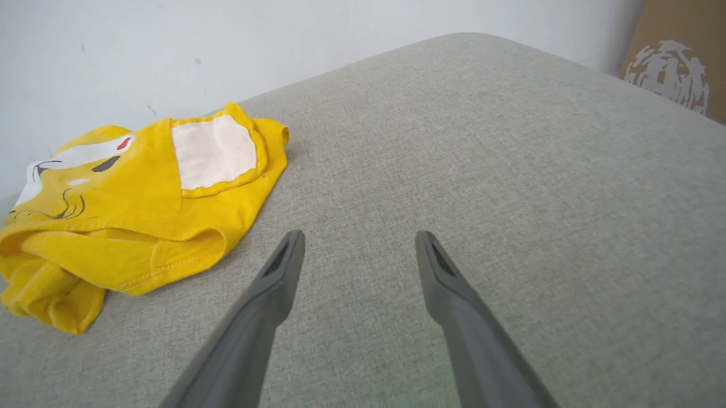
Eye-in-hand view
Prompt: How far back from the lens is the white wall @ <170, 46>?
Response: Approximately 455 mm.

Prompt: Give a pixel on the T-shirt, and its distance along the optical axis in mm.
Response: <130, 226>, 169 mm

